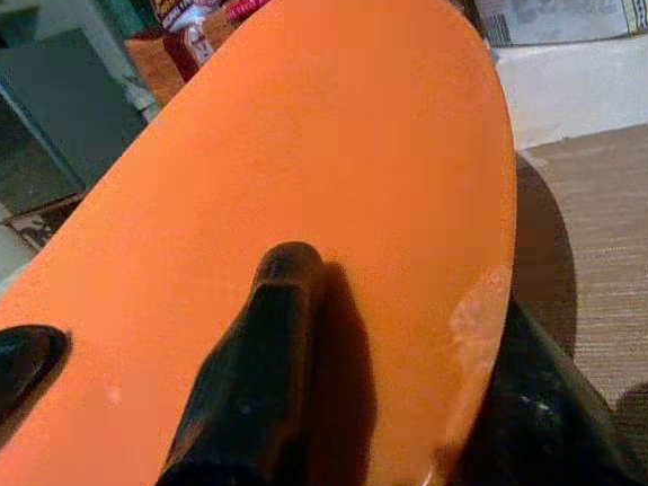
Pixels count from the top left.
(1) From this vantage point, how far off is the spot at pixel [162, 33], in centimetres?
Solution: 44.7
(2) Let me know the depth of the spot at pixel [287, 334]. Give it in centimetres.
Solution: 6.8
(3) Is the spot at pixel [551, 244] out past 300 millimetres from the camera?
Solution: No
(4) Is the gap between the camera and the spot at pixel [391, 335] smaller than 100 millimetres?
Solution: Yes
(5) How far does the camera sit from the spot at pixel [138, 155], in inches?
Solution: 9.6
